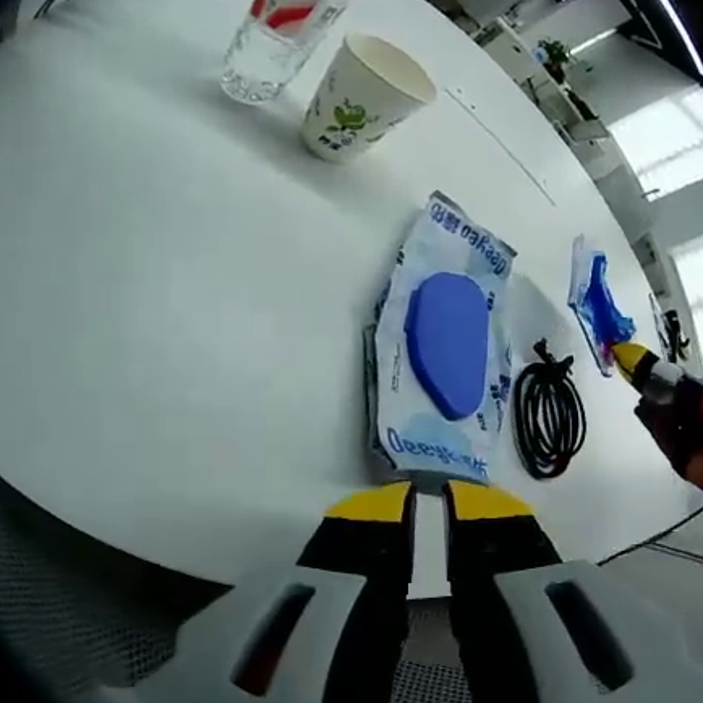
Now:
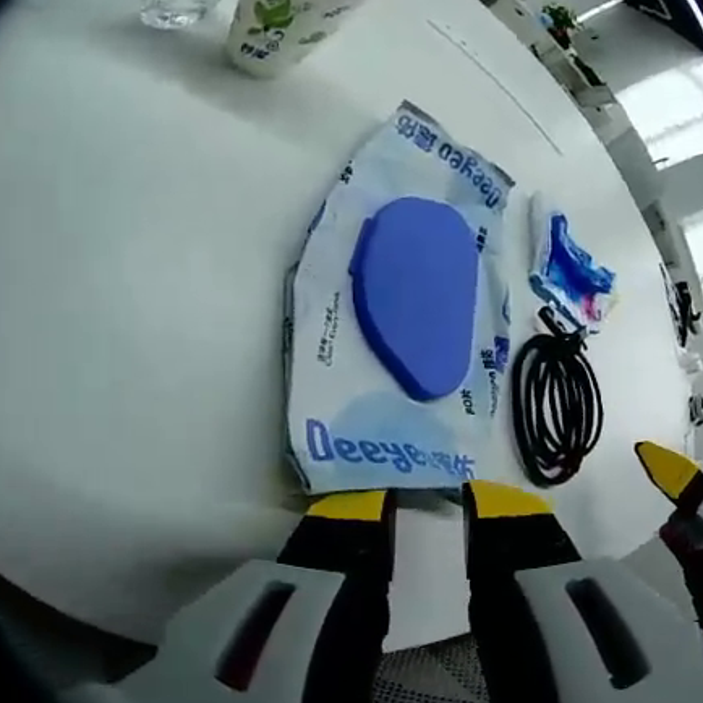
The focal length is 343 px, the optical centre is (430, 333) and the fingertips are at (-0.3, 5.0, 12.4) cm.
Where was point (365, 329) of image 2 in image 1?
[416, 371]
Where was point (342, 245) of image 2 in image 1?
[400, 311]
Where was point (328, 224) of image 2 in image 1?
[392, 298]
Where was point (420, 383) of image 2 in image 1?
[452, 406]
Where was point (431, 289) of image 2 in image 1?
[458, 341]
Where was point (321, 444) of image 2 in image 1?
[396, 443]
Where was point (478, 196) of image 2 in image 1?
[489, 267]
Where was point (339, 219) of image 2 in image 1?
[397, 292]
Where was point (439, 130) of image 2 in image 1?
[461, 214]
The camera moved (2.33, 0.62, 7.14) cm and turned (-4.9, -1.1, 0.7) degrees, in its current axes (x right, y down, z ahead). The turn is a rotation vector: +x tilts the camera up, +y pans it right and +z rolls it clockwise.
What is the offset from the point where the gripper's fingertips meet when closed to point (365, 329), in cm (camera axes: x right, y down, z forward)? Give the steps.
In image 1: (416, 371)
Lens distortion: small
Corrected for the turn = (416, 371) rotated by (4.9, 1.1, -0.7) degrees = (423, 342)
Disparity in x = 423 − 365 = 58 px
Pixels from centre = 423 − 430 = -7 px
Depth = (focal length × move right − pixels from centre × move ahead) ÷ disparity = (343 × 2.33 − (-7) × 7.14) ÷ 58 = (799.19 − (-49.98)) ÷ 58 = 849.17 ÷ 58 = 14.6 cm
Right of the camera = (x − centre x) × depth ÷ focal length = (365 − 430) × 14.6 ÷ 343 = -2.8 cm
Down from the camera = (y − centre y) × depth ÷ focal length = (329 − 333) × 14.6 ÷ 343 = -0.2 cm
From the fingertips = (right, down, depth) − fingertips = (-2.8, -0.2, 14.6) − (-0.3, 5.0, 12.4) = (-2.5, -5.2, 2.2) cm
Between the fingers? no
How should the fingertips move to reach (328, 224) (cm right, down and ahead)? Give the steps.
In image 1: (392, 298)
Lens distortion: too large to triangulate
Depth ≈ 13.7 cm
Right of the camera ≈ -4.4 cm
Down from the camera ≈ -4.7 cm
From the fingertips = (right, down, depth) − fingertips = (-4.4, -4.7, 13.7) − (-0.3, 5.0, 12.4) = (-4.1, -9.7, 1.3) cm
Between the fingers? no
